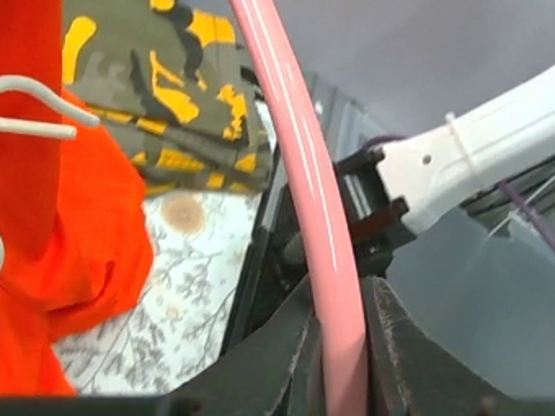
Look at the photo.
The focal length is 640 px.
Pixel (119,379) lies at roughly 45.4 cm from the camera.
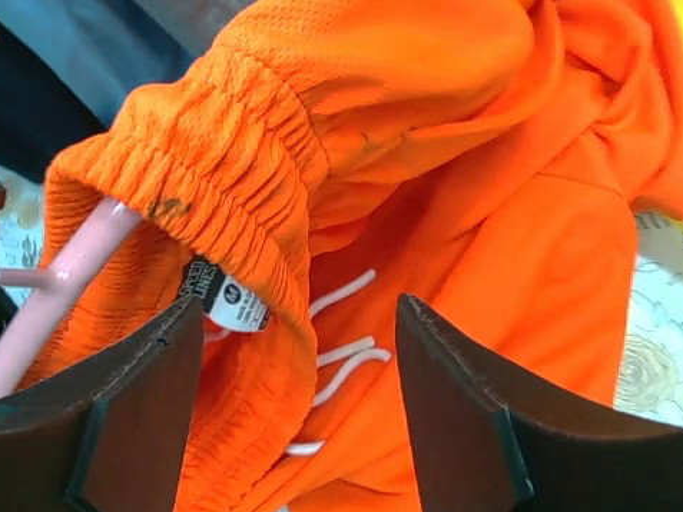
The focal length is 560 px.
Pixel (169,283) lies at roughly 19.7 cm from the camera.
